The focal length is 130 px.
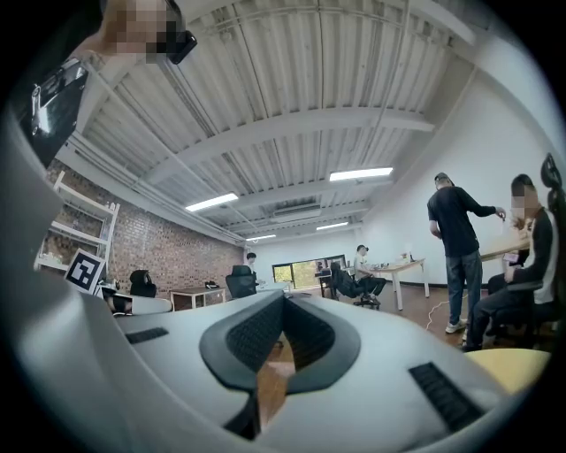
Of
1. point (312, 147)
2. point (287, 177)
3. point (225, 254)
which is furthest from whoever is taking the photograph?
point (225, 254)

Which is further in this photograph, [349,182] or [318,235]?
[318,235]

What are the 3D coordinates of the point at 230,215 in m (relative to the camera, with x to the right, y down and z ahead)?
(-1.638, -0.323, 3.957)

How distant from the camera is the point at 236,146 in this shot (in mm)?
1520

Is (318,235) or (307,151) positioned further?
(318,235)

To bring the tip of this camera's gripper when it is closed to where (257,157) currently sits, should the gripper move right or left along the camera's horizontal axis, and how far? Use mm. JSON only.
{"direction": "left", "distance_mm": 421}

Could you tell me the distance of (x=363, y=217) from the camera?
4287 mm

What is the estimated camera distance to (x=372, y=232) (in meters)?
4.024

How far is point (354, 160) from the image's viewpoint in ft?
7.566

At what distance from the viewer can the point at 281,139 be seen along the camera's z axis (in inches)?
70.41

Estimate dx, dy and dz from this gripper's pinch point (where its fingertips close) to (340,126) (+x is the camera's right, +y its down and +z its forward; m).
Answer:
(0.708, -1.280, 1.248)

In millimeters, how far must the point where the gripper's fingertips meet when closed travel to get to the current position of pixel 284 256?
5008

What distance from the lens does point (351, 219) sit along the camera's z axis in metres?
4.749

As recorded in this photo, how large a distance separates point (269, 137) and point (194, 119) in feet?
3.287

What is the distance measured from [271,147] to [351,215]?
4082mm

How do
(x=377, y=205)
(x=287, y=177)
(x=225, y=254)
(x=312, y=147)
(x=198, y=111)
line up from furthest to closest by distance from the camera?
(x=225, y=254)
(x=377, y=205)
(x=287, y=177)
(x=312, y=147)
(x=198, y=111)

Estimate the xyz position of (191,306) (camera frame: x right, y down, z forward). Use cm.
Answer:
(-222.3, 194.5, 257.9)

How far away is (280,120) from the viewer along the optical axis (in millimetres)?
1372

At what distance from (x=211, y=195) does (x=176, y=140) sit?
155.9 centimetres

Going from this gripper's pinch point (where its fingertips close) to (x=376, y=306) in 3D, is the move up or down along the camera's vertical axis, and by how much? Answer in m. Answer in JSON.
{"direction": "down", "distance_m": 1.445}

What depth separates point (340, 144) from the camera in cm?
194.3

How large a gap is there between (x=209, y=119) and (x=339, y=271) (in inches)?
118.50

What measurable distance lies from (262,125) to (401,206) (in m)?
3.281

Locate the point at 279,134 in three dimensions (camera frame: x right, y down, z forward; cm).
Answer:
(-5.7, -110.8, 143.6)

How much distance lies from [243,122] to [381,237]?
14.384 feet

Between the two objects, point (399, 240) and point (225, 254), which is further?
point (225, 254)

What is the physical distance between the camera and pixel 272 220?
153.96 inches
